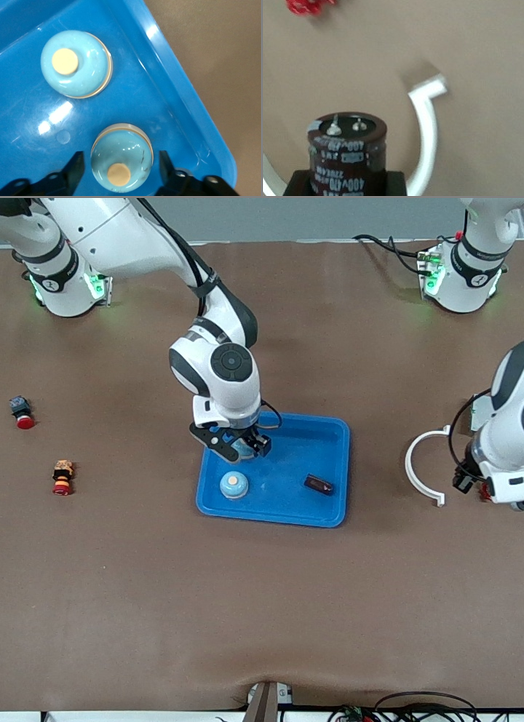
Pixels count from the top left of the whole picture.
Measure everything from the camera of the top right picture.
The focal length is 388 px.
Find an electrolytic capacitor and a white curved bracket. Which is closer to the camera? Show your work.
Electrolytic capacitor: at (347, 179), depth ≈ 14.3 cm
White curved bracket: at (425, 134), depth ≈ 29.1 cm
Compare the depths: 14.3 < 29.1
Answer: electrolytic capacitor
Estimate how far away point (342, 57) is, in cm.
32.0
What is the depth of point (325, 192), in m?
0.146
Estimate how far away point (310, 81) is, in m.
0.329
